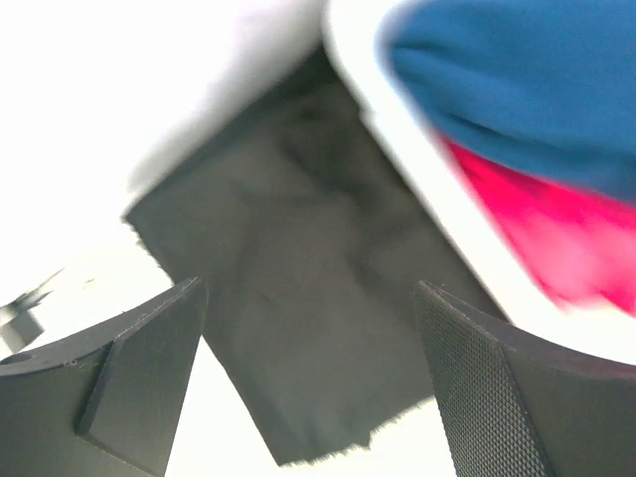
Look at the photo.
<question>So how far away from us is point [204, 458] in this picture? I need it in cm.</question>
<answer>34.7</answer>
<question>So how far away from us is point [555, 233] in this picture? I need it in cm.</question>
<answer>19.3</answer>
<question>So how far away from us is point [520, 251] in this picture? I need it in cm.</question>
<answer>19.3</answer>
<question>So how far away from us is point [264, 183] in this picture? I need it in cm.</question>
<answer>27.9</answer>
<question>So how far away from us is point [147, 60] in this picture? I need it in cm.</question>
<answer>19.2</answer>
